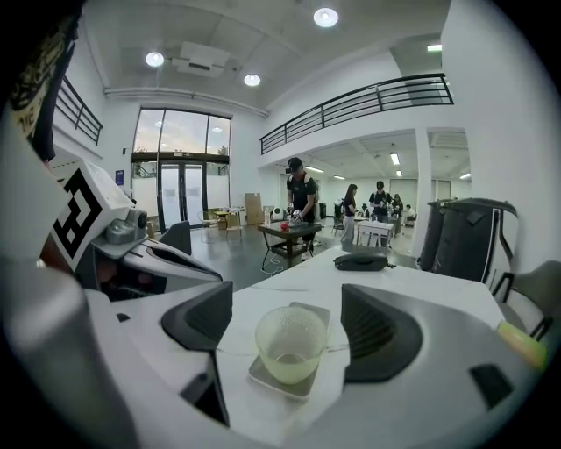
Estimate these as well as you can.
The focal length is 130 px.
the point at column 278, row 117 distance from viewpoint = 437 centimeters
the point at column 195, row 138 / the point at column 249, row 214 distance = 359 centimeters
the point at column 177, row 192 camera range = 378 centimeters
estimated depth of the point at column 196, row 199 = 426 centimeters
